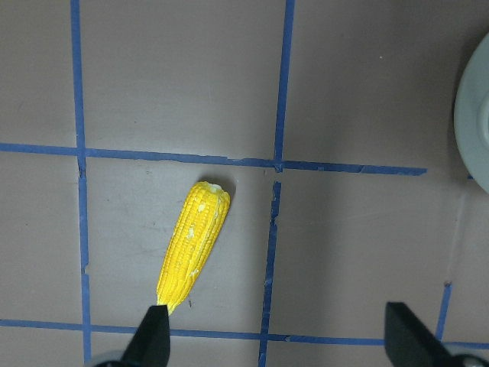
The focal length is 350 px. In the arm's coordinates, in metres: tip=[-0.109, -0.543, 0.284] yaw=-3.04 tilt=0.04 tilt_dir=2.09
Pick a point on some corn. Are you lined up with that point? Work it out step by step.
Corn: pixel (206, 206)
Where the gripper would land: (254, 196)
Gap right in the picture ~ -0.054 m
Gap up in the picture ~ 0.000 m
Picture right, in the arm's axes = (cos(yaw), sin(yaw)) = (cos(-3.04), sin(-3.04)) = (-0.995, -0.101)
Picture up, in the arm's axes = (-sin(yaw), cos(yaw)) = (0.101, -0.995)
Move = gap right * picture right + gap up * picture up = -0.054 * (-0.995, -0.101) + 0.000 * (0.101, -0.995) = (0.054, 0.005) m
New position = tip + move = (-0.109, -0.543) + (0.054, 0.005) = (-0.055, -0.538) m
Distance to move = sqrt(0.054**2 + 0.005**2) = 0.054 m
Lined up (within 0.02 m)? 0.054 >= 0.02, so no
